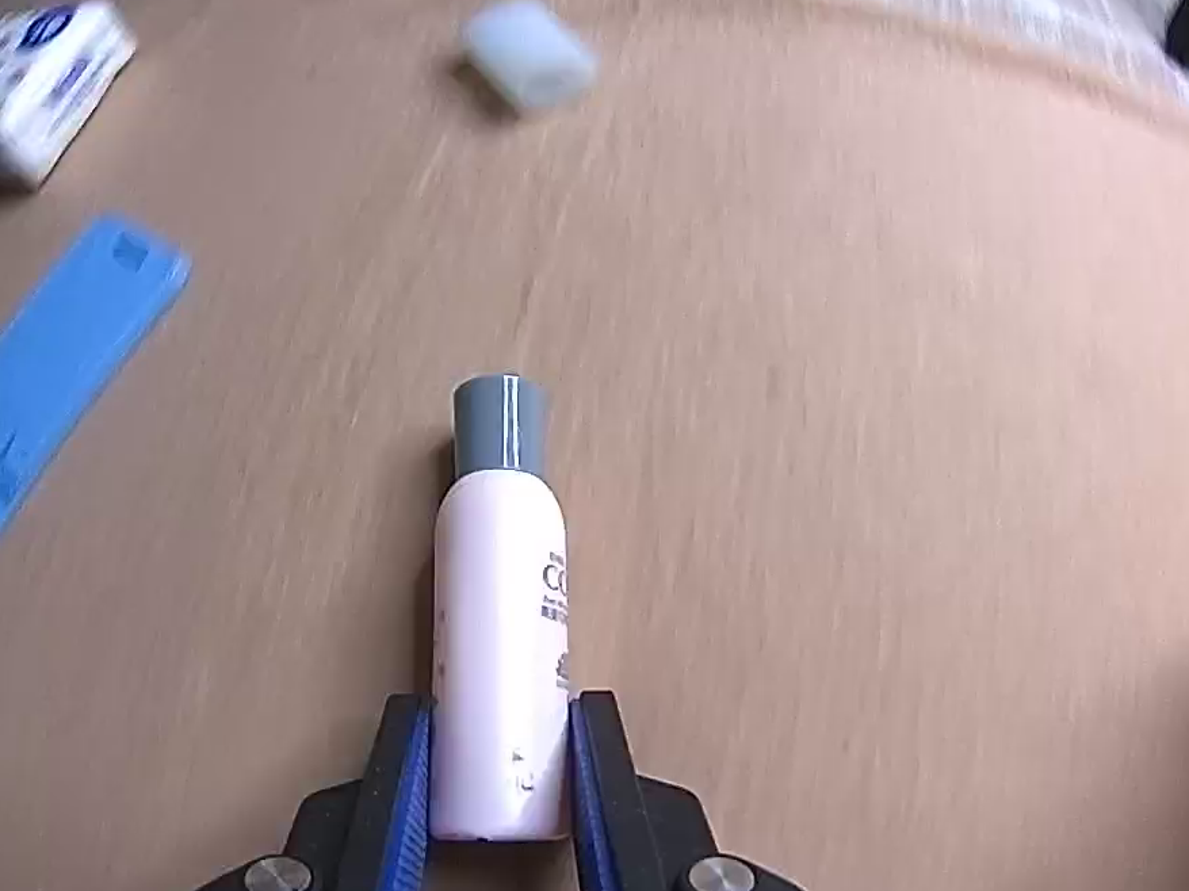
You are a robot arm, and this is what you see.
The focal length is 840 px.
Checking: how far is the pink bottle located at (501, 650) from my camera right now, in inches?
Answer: Depth: 4.6 inches.
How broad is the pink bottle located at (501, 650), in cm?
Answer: That'd be about 2.0 centimetres.
